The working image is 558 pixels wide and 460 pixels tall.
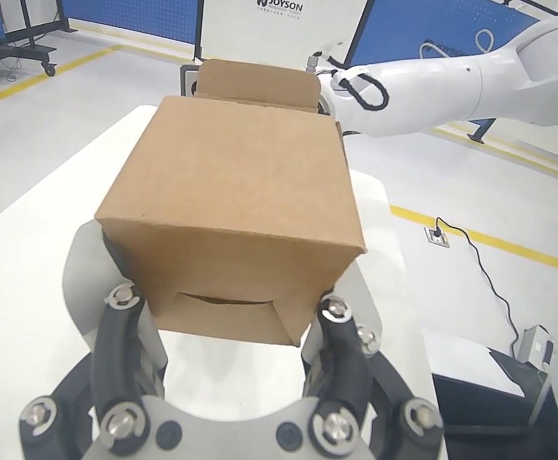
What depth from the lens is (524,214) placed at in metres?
2.143

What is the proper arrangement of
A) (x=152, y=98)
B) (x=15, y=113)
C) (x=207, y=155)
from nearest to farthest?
(x=207, y=155) → (x=15, y=113) → (x=152, y=98)

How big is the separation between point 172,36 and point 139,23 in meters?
0.366

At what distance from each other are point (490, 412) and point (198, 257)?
837 millimetres

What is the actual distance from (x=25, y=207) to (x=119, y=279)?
1.293 feet

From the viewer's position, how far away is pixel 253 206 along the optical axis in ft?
0.285

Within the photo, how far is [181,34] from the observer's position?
8.716 feet

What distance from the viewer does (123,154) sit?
0.476 meters

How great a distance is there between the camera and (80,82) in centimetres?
189.7

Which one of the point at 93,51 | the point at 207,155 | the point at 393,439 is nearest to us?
the point at 393,439

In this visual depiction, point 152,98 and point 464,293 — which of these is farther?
point 152,98

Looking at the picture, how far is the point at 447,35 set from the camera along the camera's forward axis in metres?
2.513

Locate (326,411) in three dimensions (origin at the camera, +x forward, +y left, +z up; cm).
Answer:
(6.4, -1.1, -4.1)

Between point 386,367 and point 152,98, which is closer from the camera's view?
point 386,367

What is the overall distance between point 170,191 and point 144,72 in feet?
9.208

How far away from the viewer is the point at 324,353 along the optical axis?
87 millimetres

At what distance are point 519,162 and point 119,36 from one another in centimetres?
409.2

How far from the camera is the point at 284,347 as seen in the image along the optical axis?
0.328 meters

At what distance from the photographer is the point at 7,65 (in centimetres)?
181.8

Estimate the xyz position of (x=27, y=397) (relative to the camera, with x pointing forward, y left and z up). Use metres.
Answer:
(0.203, 0.219, -0.149)

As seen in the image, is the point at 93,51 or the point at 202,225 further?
the point at 93,51

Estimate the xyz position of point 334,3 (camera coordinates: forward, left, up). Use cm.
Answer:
(241.9, -47.4, 189.9)

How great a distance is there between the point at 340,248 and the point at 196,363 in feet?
0.839
